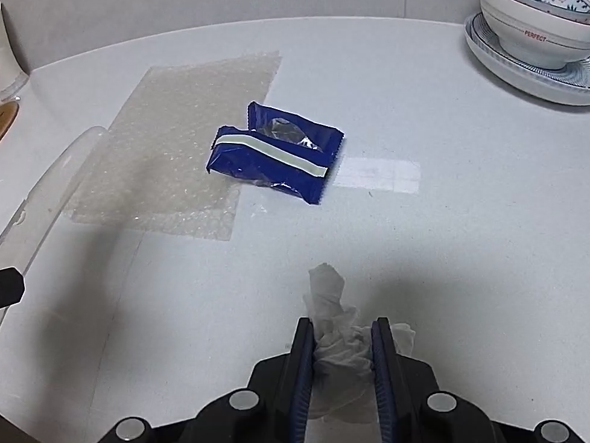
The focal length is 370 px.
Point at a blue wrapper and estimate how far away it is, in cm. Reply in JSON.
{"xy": [285, 152], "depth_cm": 26.9}
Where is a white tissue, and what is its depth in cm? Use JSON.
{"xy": [342, 356], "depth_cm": 11.6}
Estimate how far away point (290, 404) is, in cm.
7.7
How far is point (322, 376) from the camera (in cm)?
11.4
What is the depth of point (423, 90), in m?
0.342
